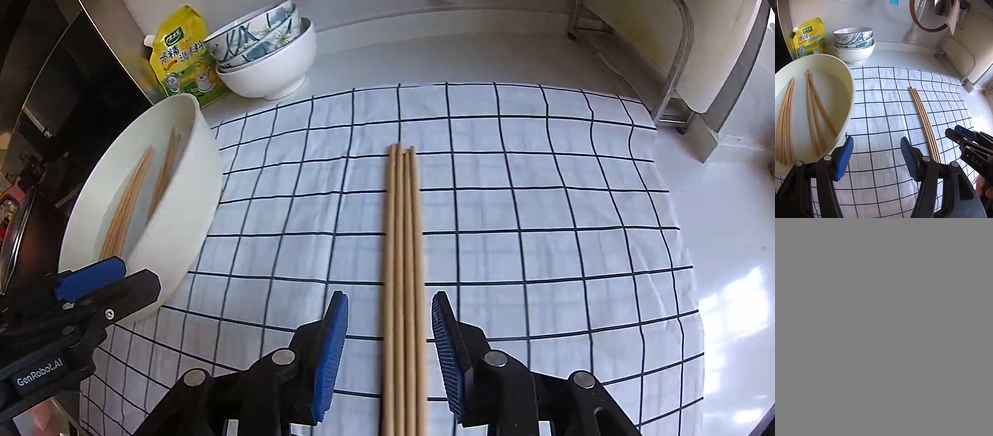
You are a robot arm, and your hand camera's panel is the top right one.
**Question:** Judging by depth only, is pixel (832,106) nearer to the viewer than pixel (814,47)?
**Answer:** Yes.

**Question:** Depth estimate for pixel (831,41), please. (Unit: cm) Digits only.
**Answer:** 28.6

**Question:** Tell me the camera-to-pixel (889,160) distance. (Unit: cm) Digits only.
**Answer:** 19.5

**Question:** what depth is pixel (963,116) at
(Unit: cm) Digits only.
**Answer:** 29.7

